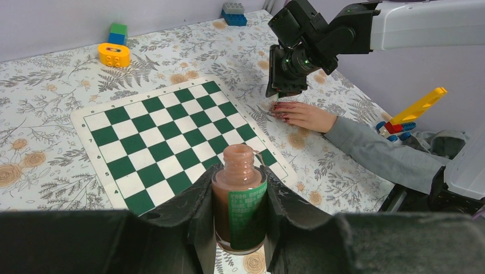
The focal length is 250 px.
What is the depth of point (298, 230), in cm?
5.2
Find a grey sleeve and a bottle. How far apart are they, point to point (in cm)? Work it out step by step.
Grey sleeve: pixel (406, 165), depth ≈ 56.4 cm
Bottle: pixel (239, 209), depth ≈ 10.6 cm
Difference in the image plane ≈ 38.1 cm
Depth difference = 56.4 − 10.6 = 45.8 cm
Total distance = √(difference in the image plane² + depth difference²) = √(38.1² + 45.8²) = 59.6 cm
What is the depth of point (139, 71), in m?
0.563
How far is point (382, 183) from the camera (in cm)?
58.9
